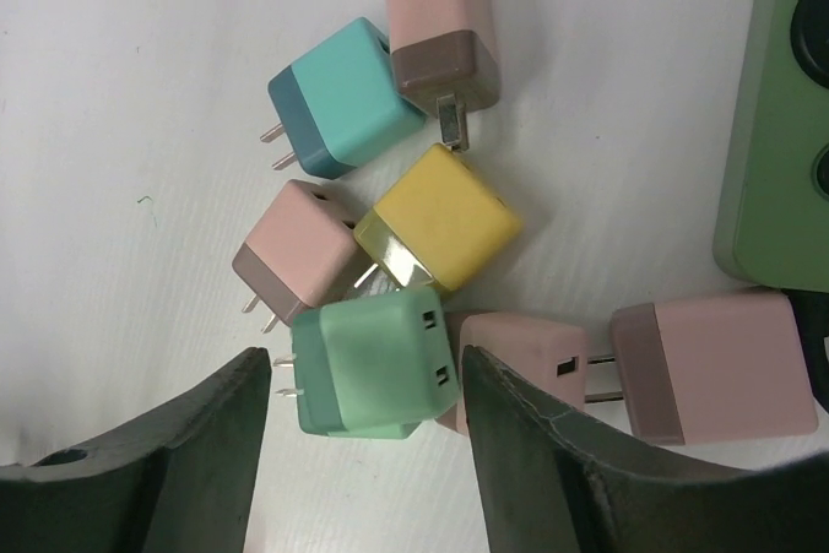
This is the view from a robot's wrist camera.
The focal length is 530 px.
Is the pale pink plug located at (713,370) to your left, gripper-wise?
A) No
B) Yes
A

